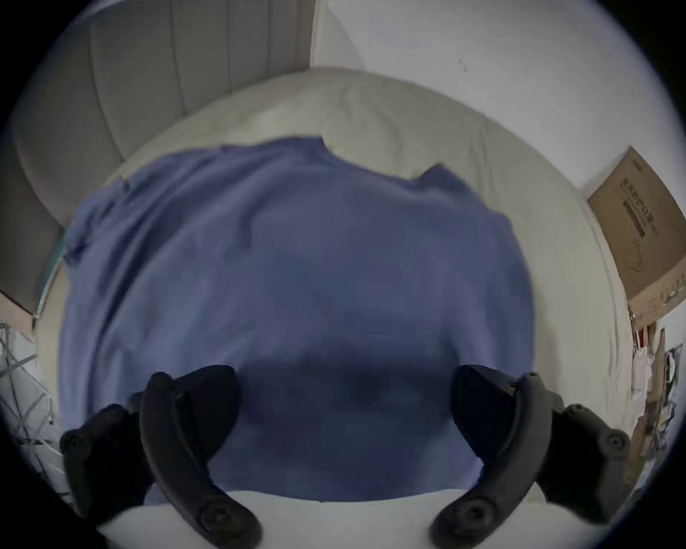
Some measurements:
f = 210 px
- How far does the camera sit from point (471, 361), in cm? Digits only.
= 13.0
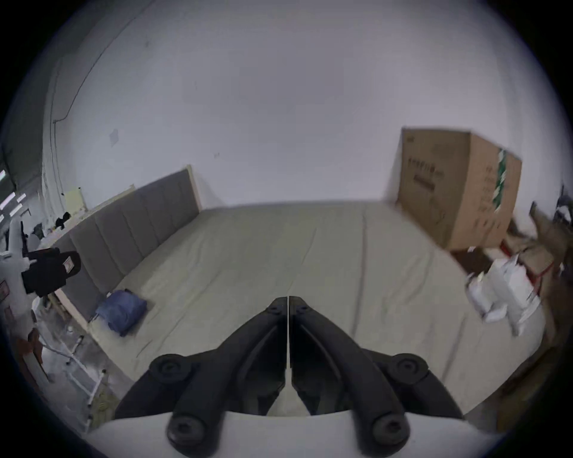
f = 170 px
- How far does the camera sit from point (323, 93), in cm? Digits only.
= 77.4
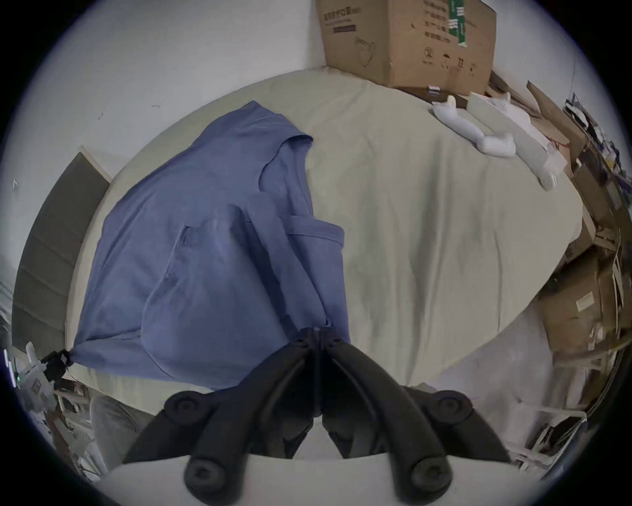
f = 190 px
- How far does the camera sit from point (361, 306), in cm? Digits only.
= 14.9
